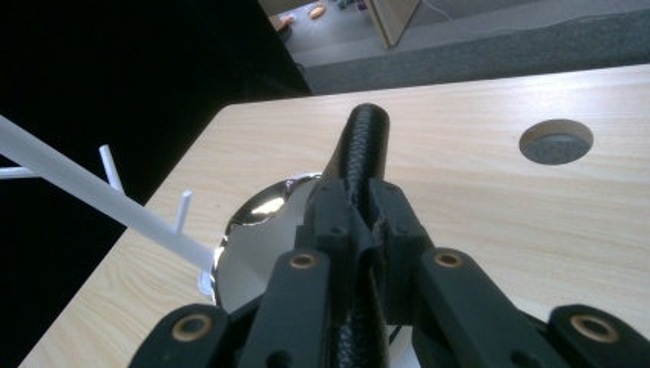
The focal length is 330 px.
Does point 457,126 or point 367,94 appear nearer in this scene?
point 457,126

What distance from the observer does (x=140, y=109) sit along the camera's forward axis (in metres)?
1.005

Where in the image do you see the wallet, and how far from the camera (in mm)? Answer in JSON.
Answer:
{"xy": [361, 154], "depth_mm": 147}

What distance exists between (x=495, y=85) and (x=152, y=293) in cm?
46.1

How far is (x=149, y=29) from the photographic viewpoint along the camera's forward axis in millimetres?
1010

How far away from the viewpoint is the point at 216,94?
4.117 ft

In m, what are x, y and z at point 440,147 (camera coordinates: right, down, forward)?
(0.115, -0.035, 0.329)

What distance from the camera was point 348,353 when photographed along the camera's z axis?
0.271ft

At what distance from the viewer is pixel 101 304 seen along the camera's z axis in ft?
1.462

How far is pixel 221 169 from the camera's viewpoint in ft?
1.666

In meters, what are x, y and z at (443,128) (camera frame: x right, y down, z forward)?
(0.123, -0.057, 0.342)

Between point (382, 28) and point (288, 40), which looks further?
point (288, 40)

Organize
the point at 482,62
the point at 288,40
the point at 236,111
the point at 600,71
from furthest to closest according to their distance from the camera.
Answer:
1. the point at 288,40
2. the point at 482,62
3. the point at 236,111
4. the point at 600,71

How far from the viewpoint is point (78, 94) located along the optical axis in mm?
871

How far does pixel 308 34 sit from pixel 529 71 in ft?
5.132

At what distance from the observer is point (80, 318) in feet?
1.475

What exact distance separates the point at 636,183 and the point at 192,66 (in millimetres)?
1203

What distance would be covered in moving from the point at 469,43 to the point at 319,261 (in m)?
1.631
